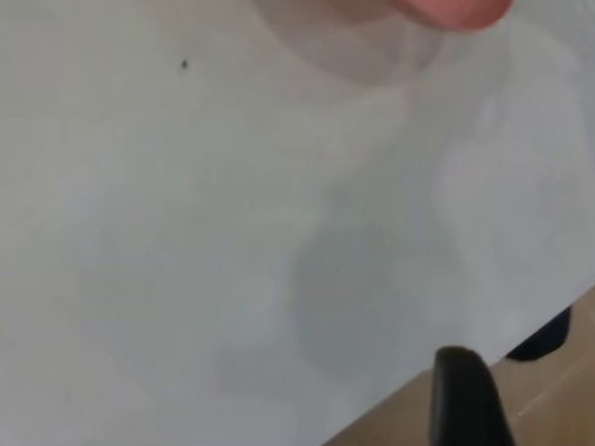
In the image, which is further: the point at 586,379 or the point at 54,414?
the point at 586,379

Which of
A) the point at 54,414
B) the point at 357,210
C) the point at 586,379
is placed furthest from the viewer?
the point at 586,379

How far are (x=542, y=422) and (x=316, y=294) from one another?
110.5 cm

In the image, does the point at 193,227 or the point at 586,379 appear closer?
the point at 193,227

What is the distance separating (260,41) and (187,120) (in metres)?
0.07

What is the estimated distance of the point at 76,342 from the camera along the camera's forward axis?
1.107ft

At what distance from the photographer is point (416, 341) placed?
0.43 m

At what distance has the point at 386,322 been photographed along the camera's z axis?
1.382ft

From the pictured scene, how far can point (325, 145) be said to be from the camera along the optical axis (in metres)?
0.43

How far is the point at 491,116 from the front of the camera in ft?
1.70

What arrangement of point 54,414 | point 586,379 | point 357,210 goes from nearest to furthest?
point 54,414
point 357,210
point 586,379

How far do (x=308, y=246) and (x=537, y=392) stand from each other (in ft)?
3.61

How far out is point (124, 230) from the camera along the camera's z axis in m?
0.36

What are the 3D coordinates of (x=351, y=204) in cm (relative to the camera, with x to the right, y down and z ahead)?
(3.2, -1.1, 43.1)

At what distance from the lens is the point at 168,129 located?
38.0cm

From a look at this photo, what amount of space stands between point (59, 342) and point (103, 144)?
9.8 cm

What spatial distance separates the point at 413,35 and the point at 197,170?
19.7cm

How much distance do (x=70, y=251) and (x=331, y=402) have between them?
15.6 cm

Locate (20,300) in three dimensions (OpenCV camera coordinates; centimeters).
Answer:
(-12.4, 3.5, 33.0)

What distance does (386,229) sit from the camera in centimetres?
44.0

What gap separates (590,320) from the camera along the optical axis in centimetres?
149.8

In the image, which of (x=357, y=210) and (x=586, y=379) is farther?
(x=586, y=379)

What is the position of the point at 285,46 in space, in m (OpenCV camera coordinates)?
(-0.007, -0.104, 0.430)
